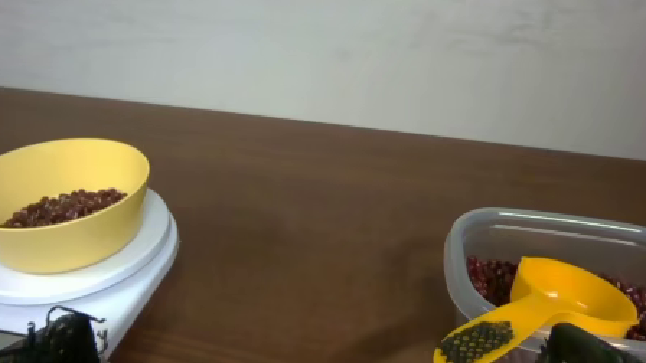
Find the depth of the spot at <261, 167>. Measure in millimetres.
520 mm
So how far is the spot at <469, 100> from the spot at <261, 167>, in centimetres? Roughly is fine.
27 cm
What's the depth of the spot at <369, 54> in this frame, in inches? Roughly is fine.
23 in
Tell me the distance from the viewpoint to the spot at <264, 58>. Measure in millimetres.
607 mm
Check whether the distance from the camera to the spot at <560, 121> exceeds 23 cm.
yes
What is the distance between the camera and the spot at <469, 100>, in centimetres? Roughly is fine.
58 cm
